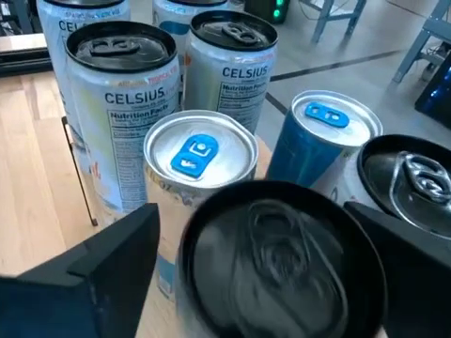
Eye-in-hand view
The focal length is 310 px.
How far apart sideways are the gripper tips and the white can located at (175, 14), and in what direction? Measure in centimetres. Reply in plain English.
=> The lateral move that lines the hand up with the white can located at (175, 14) is 4.1 centimetres to the left.
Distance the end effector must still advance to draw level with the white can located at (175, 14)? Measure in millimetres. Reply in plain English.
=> Measured along the approach axis, the fingertips are short of the white can located at (175, 14) by 140 millimetres.
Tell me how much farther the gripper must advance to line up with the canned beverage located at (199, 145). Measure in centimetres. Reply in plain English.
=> The approach-axis offset between the TCP and the canned beverage located at (199, 145) is 4.1 centimetres.
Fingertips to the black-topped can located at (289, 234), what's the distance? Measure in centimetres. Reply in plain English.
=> The gap between the jaw tips and the black-topped can located at (289, 234) is about 2.1 centimetres.
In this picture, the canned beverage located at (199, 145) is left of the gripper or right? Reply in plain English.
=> Relative to the end effector, the canned beverage located at (199, 145) falls on the left.
